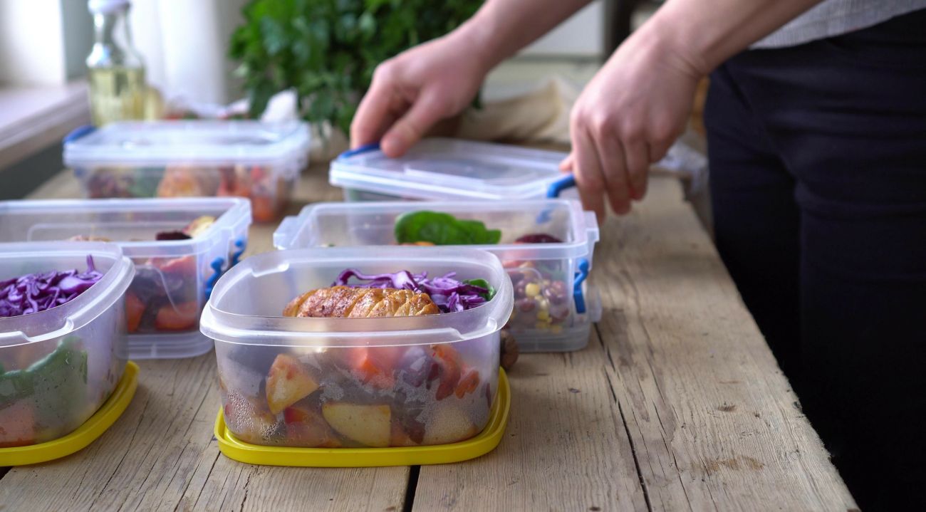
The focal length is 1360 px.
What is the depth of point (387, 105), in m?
1.149
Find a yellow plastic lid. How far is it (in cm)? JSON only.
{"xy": [373, 455], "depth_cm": 71.4}
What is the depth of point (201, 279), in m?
0.866
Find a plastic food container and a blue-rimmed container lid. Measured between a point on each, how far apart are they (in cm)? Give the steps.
Plastic food container: at (528, 265), depth ≈ 85.4 cm
Blue-rimmed container lid: at (451, 171), depth ≈ 111.0 cm
Offset in the image plane ≈ 9.1 cm
Depth offset = 111.0 - 85.4 = 25.6 cm
Straight-line distance = √(offset in the image plane² + depth offset²) = √(9.1² + 25.6²) = 27.2 cm
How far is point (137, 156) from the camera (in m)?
1.148
